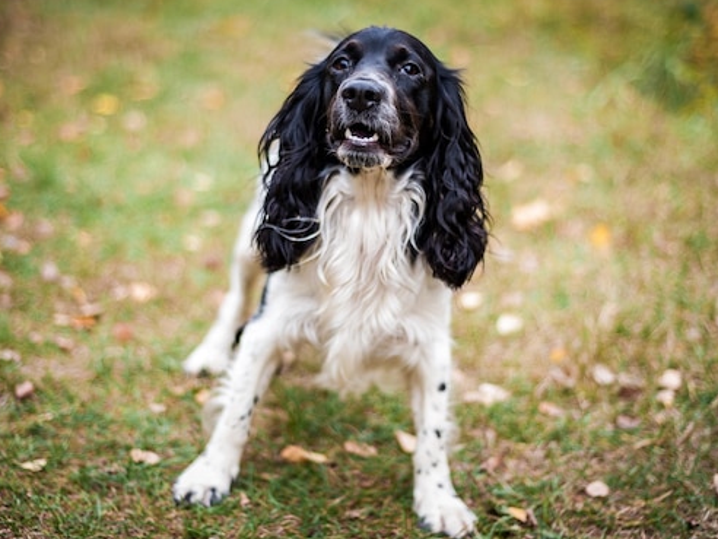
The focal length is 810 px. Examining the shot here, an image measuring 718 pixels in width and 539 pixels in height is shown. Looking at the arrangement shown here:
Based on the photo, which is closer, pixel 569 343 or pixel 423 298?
pixel 423 298

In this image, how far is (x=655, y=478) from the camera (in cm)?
338

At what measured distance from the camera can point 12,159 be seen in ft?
18.9

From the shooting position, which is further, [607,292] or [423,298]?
[607,292]

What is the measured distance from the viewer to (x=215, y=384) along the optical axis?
3937 millimetres

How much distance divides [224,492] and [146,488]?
12.1 inches

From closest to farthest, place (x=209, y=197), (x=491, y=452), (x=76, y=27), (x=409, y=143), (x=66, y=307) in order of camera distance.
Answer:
(x=409, y=143) < (x=491, y=452) < (x=66, y=307) < (x=209, y=197) < (x=76, y=27)

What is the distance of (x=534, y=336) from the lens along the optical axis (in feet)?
14.3

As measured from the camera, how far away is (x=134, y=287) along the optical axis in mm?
4625

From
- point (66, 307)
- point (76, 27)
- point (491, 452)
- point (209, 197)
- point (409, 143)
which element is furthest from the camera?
point (76, 27)

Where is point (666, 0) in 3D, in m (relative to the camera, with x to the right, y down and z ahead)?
(2.89, -2.52, 7.53)

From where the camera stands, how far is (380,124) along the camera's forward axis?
282 centimetres

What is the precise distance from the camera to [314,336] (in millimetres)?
3224

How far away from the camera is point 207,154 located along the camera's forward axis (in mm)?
6393

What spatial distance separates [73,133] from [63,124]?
187 mm

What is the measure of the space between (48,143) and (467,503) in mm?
4498

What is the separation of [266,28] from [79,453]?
6.90 m

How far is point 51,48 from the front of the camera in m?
7.97

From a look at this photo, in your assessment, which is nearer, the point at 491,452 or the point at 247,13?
the point at 491,452

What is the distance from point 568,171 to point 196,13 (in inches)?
221

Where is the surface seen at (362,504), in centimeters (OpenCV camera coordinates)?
(1, 95, 326)

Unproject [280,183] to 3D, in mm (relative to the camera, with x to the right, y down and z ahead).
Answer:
(-299, -330, 3083)

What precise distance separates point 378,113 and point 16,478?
194 centimetres
